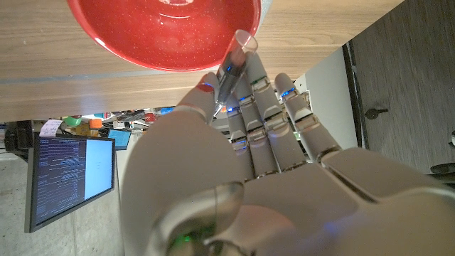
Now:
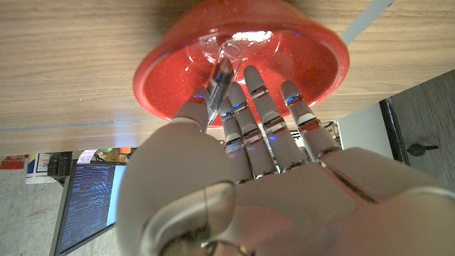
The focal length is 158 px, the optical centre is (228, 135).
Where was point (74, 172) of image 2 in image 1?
[38, 145]
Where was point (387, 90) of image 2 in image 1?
[330, 43]
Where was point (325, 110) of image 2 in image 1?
[283, 66]
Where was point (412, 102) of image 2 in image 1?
[372, 69]
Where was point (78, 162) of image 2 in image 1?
[41, 135]
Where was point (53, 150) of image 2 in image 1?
[7, 118]
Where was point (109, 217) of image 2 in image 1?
[87, 192]
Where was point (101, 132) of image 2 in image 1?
[59, 92]
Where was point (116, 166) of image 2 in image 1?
[88, 140]
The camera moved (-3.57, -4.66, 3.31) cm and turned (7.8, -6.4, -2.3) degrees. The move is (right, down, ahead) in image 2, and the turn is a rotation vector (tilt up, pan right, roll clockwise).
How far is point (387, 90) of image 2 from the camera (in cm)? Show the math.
Match in image 1: (330, 43)
Lens distortion: small, but non-square pixels can throw off triangulation
Depth ≈ 28.4 cm
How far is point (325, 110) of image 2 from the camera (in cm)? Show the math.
Match in image 1: (283, 66)
Lens distortion: small, but non-square pixels can throw off triangulation
Depth ≈ 36.5 cm
